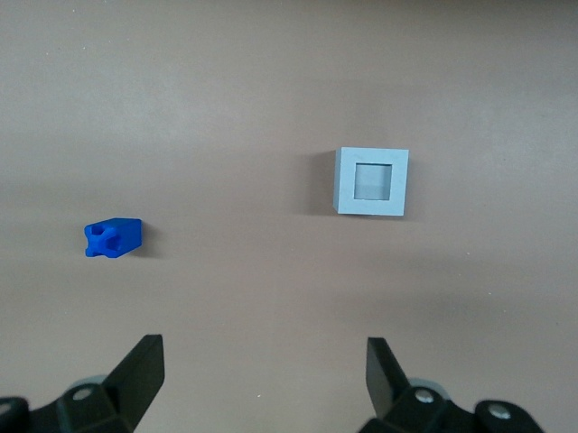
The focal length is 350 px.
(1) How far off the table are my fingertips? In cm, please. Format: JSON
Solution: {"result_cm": 41.0}
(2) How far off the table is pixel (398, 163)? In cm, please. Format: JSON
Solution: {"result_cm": 7.9}
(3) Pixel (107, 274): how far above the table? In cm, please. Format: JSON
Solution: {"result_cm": 0.0}
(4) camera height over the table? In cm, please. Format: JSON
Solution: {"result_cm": 55.6}
